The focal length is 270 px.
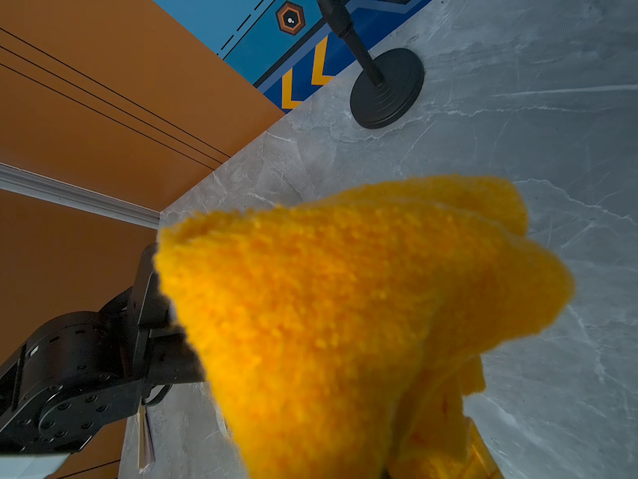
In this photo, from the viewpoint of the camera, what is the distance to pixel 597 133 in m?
0.233

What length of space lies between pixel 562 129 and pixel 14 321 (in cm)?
104.1

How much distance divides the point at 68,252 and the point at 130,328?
28.15 inches

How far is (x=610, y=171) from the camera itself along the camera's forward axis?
222 millimetres

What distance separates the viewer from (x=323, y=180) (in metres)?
0.442

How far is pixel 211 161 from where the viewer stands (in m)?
0.702

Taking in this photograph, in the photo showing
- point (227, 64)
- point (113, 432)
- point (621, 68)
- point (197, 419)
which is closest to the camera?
point (621, 68)

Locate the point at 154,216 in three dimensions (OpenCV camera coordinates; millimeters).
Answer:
(-544, -72, 903)

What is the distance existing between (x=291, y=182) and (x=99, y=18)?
35.9cm

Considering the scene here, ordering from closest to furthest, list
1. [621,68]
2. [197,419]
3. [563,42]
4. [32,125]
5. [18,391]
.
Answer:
[18,391] → [621,68] → [563,42] → [197,419] → [32,125]

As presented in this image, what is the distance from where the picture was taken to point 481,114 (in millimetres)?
303

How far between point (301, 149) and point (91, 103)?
42.3cm

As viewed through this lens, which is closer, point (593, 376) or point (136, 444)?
point (593, 376)

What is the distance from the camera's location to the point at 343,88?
46.4 cm

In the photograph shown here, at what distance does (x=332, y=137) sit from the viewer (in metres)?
0.453

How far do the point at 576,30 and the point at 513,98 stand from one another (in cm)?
7.6

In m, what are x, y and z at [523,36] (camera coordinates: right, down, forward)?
(0.232, -0.214, 0.291)

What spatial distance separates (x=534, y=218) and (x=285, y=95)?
0.473m

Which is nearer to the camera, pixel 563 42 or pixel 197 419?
pixel 563 42

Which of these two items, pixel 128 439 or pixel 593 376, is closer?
pixel 593 376

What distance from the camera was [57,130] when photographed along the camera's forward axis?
583 mm

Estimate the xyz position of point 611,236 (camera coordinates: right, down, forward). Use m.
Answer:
(0.242, -0.002, 0.213)

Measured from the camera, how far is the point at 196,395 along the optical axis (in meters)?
0.534
